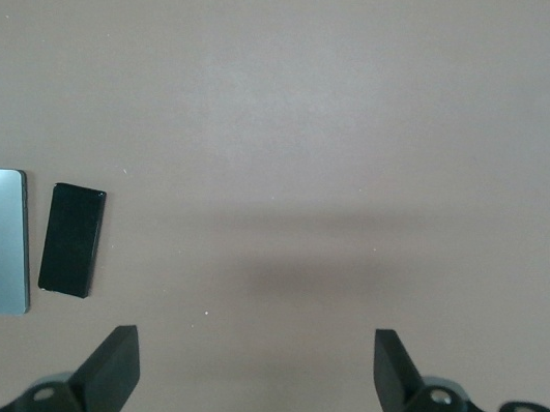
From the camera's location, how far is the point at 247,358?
1.963 feet

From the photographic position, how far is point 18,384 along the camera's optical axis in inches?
24.58

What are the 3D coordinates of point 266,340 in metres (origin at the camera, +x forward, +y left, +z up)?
(0.592, 0.012, -0.196)

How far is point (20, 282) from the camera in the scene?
0.594 meters

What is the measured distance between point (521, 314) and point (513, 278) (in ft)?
0.179

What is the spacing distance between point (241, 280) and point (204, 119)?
233 mm

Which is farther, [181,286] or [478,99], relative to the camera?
[181,286]

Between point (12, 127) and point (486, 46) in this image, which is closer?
point (486, 46)

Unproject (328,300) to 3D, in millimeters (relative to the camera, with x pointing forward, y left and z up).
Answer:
(579, -78, -136)

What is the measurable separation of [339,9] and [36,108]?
0.439 meters

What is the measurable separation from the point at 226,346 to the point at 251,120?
32.9 centimetres

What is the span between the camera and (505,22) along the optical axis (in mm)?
512

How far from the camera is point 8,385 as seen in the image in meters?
0.625

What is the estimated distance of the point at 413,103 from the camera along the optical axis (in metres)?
0.533

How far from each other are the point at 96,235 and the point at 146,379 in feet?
0.751

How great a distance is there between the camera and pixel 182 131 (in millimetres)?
556

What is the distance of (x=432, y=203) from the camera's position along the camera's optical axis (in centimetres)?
55.1

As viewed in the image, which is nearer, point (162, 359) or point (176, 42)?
point (176, 42)

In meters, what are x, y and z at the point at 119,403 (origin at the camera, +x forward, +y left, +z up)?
(0.136, 0.052, -0.066)

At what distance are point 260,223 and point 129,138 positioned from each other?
0.217m

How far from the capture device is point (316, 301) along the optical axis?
0.580 m
